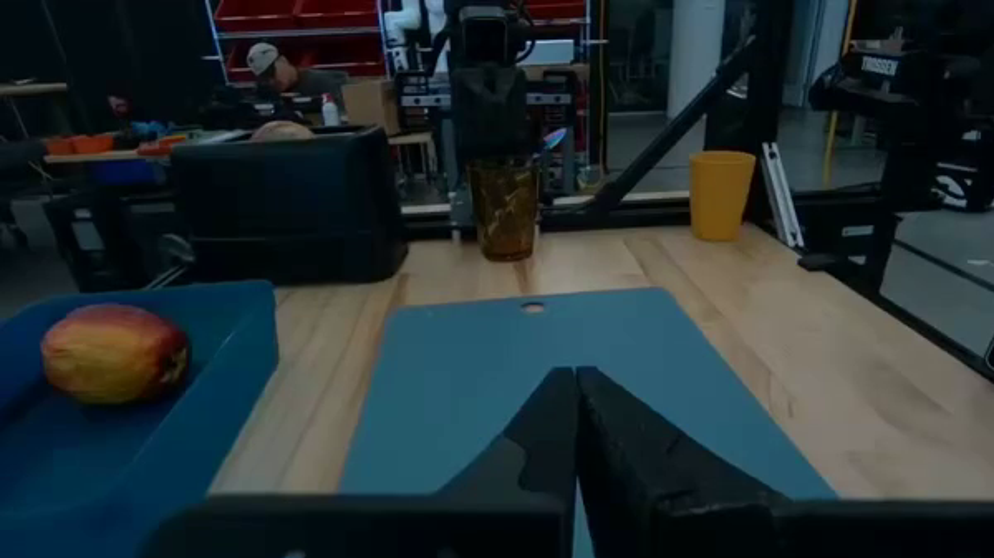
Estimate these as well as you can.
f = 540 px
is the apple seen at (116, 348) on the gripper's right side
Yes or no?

No

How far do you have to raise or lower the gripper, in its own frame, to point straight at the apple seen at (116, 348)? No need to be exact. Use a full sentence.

The up/down offset of the apple seen at (116, 348) from the tool axis, in the gripper's frame, is 11 centimetres down.

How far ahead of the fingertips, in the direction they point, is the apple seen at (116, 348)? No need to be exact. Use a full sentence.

The forward offset of the apple seen at (116, 348) from the gripper's fingertips along the gripper's pointing direction is 25 centimetres.

